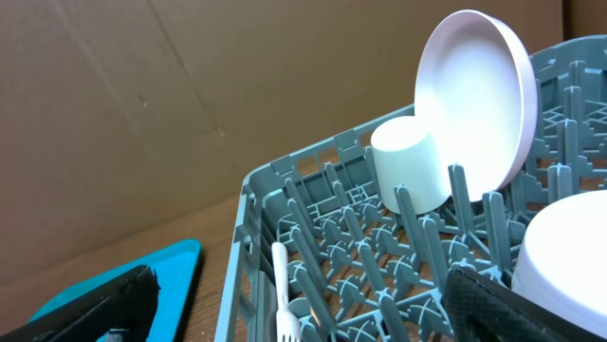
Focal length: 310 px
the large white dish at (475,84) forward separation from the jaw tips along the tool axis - 24 cm
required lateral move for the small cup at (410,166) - right
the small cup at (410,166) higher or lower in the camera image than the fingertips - higher
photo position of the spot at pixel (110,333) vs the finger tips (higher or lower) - lower
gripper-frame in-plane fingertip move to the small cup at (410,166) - right 10 cm; down 5 cm
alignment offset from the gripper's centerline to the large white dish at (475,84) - right 17 cm; up 2 cm
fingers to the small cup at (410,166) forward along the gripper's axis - 20 cm
